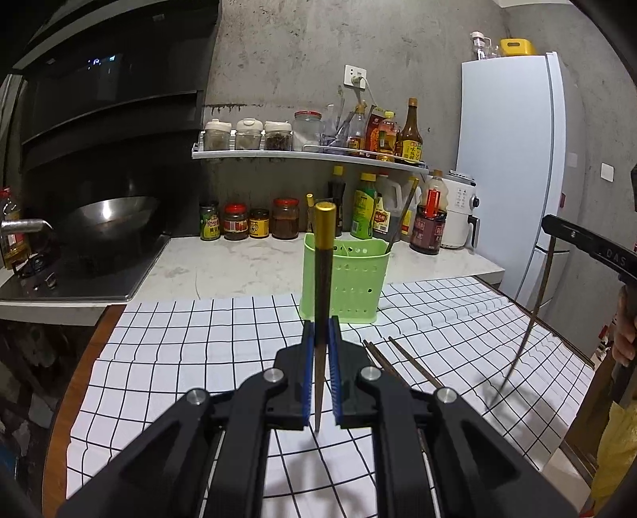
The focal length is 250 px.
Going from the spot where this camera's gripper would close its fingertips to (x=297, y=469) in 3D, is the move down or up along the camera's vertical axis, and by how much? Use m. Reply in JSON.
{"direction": "down", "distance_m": 0.164}

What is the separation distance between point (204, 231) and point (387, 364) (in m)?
0.67

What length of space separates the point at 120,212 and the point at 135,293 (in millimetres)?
378

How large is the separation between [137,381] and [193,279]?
310 mm

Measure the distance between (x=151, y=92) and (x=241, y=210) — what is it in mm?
525

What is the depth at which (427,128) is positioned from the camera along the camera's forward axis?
85.5 cm

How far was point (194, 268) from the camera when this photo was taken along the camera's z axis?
0.56 metres

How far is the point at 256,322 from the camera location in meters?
0.40

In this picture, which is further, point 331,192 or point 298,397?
point 331,192

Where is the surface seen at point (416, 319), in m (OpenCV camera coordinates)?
(0.186, 0.097, 0.433)

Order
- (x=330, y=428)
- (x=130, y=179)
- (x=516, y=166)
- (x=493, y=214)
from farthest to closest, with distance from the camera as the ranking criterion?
(x=493, y=214)
(x=516, y=166)
(x=130, y=179)
(x=330, y=428)

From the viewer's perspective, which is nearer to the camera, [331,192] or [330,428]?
[330,428]

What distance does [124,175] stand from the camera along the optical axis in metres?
0.59

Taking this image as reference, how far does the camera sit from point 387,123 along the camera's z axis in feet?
2.38

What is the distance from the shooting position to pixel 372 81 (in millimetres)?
715

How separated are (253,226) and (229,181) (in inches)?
7.03

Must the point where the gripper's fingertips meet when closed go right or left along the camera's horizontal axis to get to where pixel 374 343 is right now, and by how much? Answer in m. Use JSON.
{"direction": "right", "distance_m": 0.089}

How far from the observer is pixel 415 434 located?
0.05 metres

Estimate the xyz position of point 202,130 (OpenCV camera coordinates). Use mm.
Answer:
(-359, -428, 614)

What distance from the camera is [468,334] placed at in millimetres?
401

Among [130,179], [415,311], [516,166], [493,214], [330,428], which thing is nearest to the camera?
[330,428]

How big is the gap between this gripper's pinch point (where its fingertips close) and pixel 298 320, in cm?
30.0

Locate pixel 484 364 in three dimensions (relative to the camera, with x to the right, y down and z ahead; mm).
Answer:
(282, 162, 323)

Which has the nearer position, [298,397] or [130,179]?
[298,397]

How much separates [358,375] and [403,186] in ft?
3.02

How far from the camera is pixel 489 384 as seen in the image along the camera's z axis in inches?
11.01

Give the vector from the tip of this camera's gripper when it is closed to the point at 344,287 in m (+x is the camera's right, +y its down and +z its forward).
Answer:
(0.042, -0.004, 0.267)
